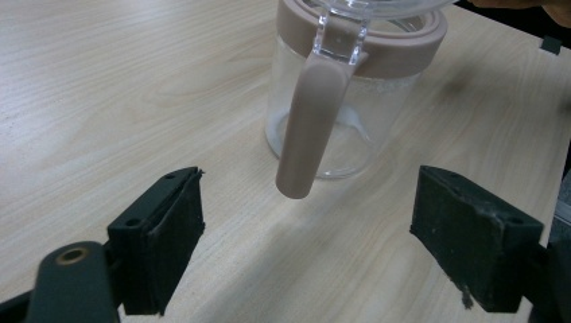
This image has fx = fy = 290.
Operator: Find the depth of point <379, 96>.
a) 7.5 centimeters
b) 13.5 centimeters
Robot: b
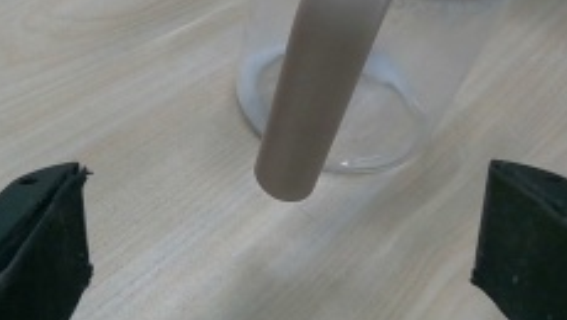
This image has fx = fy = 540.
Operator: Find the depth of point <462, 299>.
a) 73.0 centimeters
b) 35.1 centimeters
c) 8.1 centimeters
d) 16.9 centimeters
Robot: d
